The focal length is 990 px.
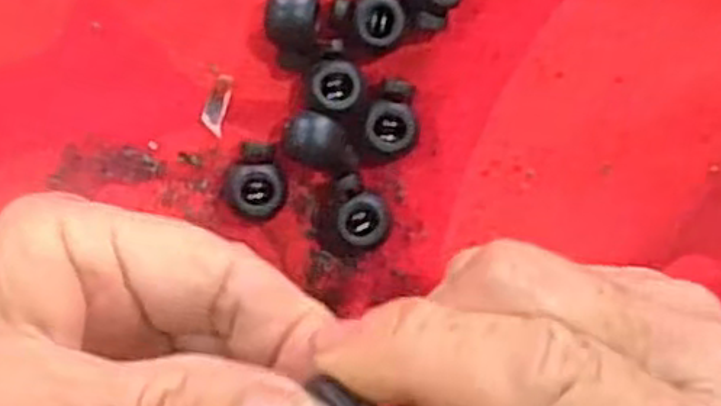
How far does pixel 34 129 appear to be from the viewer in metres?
0.233

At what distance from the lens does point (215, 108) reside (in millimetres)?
240

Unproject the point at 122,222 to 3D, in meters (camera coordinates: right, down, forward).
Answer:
(-0.049, 0.004, 0.198)

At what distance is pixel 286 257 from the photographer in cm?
24.9

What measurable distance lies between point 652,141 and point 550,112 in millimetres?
28

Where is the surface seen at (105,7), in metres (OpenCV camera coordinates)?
(-0.062, -0.047, 0.232)

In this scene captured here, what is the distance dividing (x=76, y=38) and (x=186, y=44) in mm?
27

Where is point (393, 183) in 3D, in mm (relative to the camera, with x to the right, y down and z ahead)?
(8, -5, 251)

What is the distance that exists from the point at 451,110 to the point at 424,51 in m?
0.016

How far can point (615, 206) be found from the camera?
257mm

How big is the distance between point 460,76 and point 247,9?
0.182 ft

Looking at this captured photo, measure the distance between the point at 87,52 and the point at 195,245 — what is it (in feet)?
0.209

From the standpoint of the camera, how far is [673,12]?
0.255 m

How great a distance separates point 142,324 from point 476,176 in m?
0.095

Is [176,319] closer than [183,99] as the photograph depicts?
Yes

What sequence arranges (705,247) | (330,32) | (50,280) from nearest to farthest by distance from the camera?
1. (50,280)
2. (330,32)
3. (705,247)

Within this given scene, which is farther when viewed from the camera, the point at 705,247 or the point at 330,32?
the point at 705,247

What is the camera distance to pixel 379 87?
0.243 meters

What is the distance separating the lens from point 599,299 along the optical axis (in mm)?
175

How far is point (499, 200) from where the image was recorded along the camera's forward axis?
0.252m

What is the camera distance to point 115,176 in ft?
0.784

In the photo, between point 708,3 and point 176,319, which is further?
point 708,3

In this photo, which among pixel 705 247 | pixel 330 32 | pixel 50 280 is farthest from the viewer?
pixel 705 247
